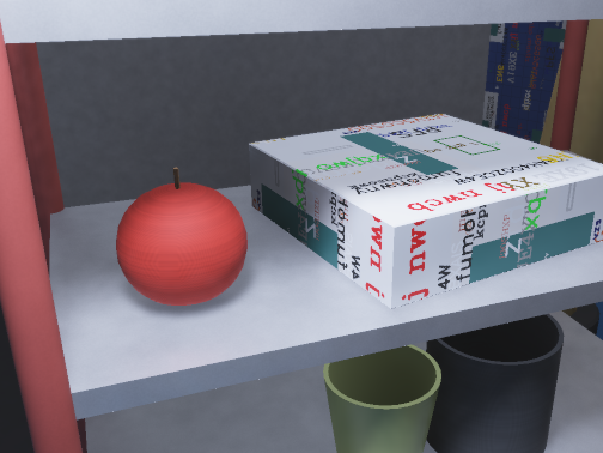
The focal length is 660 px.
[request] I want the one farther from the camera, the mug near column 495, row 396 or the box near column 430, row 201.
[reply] the mug
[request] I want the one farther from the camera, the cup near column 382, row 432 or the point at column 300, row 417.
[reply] the point at column 300, row 417
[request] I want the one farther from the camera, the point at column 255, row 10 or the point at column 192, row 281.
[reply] the point at column 192, row 281
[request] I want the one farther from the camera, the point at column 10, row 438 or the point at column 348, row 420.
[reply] the point at column 10, row 438
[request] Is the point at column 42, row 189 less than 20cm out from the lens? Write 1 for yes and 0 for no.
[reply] 0
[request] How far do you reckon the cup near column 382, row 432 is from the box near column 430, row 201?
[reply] 13.9cm
